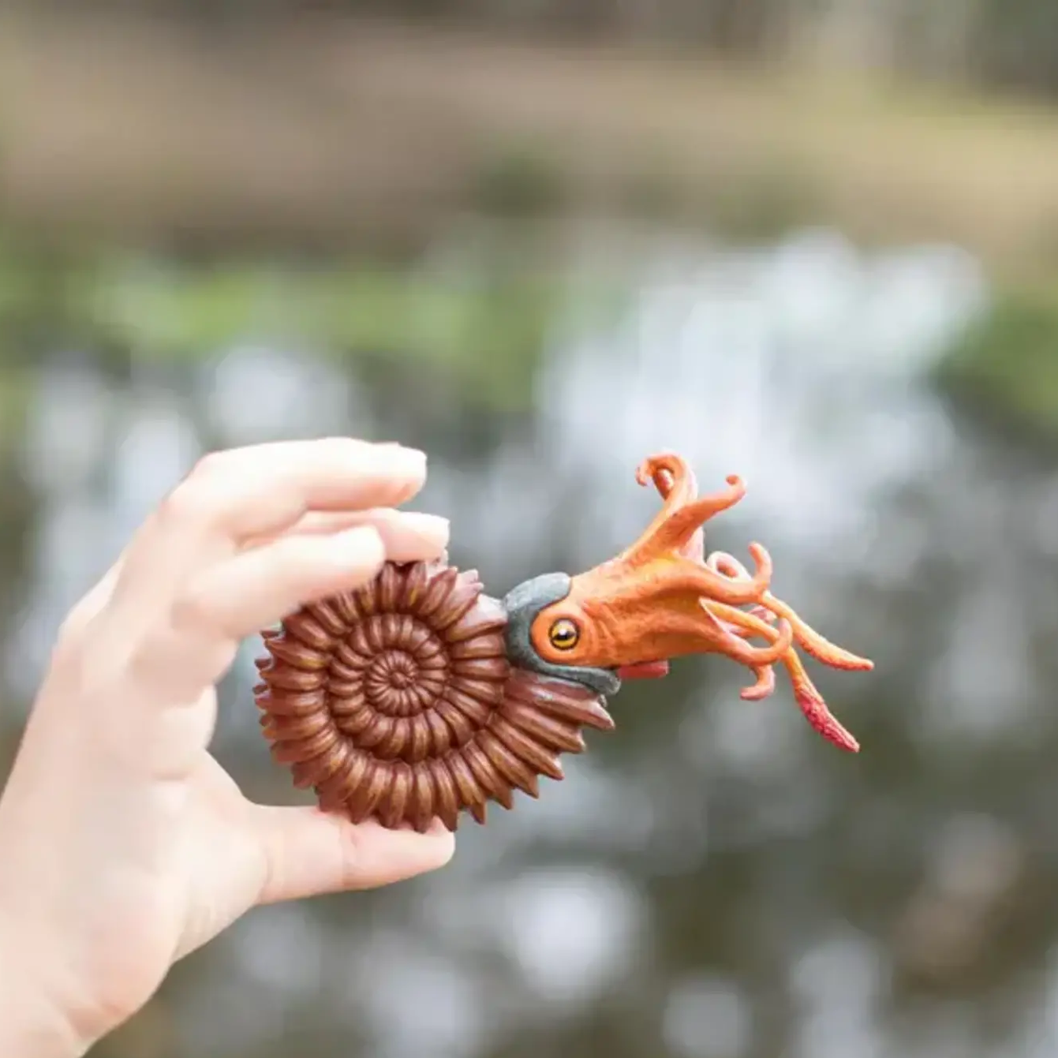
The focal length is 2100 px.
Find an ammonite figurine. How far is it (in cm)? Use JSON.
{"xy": [517, 666], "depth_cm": 38.2}
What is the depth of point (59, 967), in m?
0.338
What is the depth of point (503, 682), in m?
0.381
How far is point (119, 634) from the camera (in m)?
0.334
